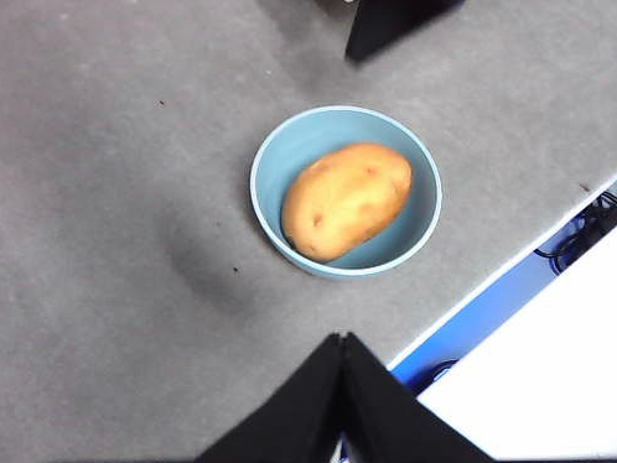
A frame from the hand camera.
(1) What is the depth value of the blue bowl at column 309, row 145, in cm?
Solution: Approximately 39.2 centimeters.
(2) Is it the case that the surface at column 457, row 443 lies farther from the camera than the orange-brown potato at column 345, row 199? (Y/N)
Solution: N.
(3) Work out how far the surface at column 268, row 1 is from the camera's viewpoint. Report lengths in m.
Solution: It's 0.480 meters away.
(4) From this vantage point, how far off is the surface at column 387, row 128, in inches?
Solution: About 15.0 inches from the camera.
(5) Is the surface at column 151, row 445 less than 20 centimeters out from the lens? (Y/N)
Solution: N.
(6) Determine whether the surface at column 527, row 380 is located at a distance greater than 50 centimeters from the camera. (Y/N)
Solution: N.
